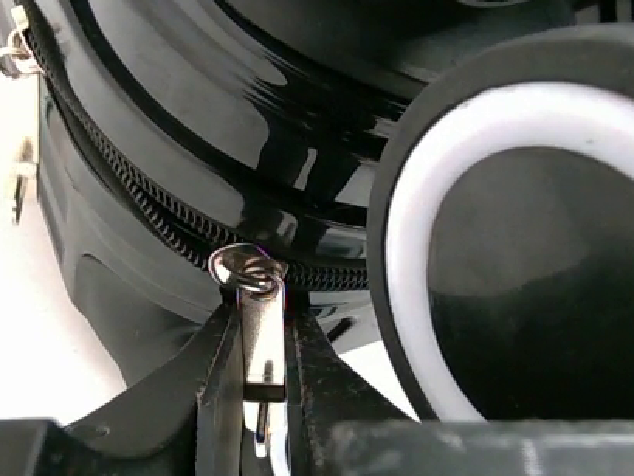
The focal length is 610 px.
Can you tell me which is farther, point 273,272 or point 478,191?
point 273,272

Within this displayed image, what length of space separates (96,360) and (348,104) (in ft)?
0.45

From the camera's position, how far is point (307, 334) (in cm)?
11.9

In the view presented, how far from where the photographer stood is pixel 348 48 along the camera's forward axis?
138 millimetres

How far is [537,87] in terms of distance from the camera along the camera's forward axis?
8.7 centimetres

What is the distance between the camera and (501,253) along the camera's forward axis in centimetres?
9.9

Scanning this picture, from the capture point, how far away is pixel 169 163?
0.16 metres

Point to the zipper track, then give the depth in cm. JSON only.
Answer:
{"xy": [120, 165], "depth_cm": 17.1}

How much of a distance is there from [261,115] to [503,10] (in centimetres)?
5.9

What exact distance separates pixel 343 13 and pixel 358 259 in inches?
2.52

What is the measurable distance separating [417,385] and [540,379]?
0.080ft

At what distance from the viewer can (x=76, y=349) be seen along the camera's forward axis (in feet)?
0.71

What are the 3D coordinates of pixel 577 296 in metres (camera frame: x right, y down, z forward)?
(0.039, 0.009, 0.092)

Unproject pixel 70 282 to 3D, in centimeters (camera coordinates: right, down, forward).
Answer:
(-9.2, 1.7, 22.0)

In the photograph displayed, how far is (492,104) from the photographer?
3.64 inches

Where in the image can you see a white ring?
[561, 242]

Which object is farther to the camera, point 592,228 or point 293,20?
point 293,20

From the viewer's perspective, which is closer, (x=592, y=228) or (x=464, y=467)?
(x=464, y=467)

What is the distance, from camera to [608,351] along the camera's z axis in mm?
90
